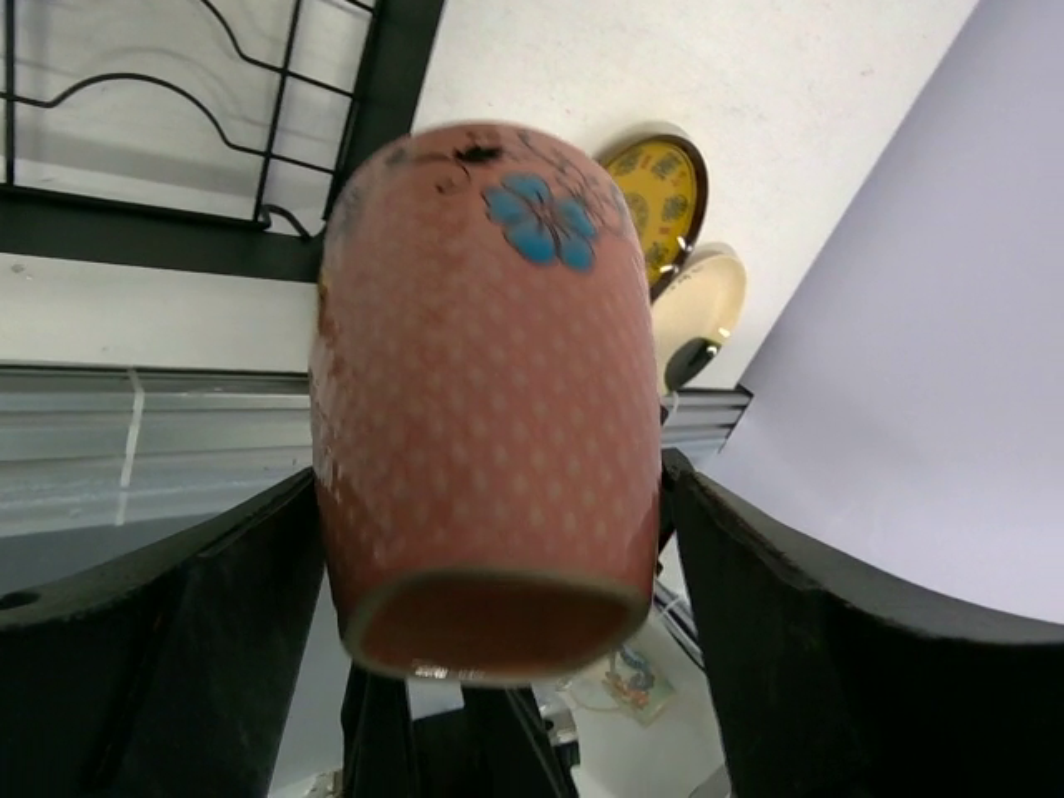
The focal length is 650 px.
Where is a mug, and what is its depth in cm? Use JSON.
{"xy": [486, 398], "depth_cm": 9.8}
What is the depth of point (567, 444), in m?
0.101
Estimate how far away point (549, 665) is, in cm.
11.6
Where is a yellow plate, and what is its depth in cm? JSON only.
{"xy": [659, 170], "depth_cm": 47.2}
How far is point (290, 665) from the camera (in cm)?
12.2
